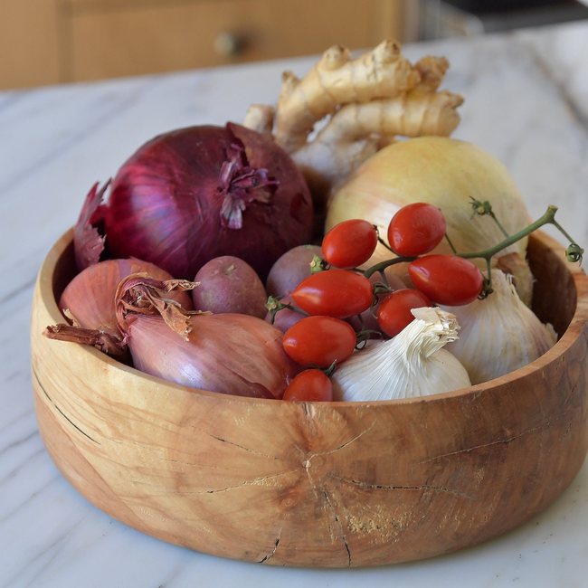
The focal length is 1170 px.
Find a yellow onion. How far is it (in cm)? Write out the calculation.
Position in the image: (444, 191)
Edges: (354, 173), (527, 223)
Apparent span = √((527 - 354)² + (223 - 173)²) = 180 px
Physical span ≈ 8.2 cm
Distance = focal length · physical span / apparent span = 1170 · 8.2 / 180 = 53.3 cm
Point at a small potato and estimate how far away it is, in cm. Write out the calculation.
Position in the image: (230, 288)
Edges: (194, 278), (266, 299)
Apparent span = √((266 - 194)² + (299 - 278)²) = 75 px
Physical span ≈ 3.1 cm
Distance = focal length · physical span / apparent span = 1170 · 3.1 / 75 = 48.4 cm
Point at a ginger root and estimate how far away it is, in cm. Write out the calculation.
Position in the image: (355, 110)
Edges: (245, 125), (441, 81)
Apparent span = √((441 - 245)² + (125 - 81)²) = 201 px
Physical span ≈ 9.9 cm
Distance = focal length · physical span / apparent span = 1170 · 9.9 / 201 = 57.6 cm
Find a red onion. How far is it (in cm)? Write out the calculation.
Position in the image: (205, 201)
Edges: (80, 217), (308, 192)
Apparent span = √((308 - 80)² + (217 - 192)²) = 229 px
Physical span ≈ 10.2 cm
Distance = focal length · physical span / apparent span = 1170 · 10.2 / 229 = 52.1 cm
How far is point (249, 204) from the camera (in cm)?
51.5
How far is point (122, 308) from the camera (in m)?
0.450
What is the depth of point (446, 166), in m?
0.530
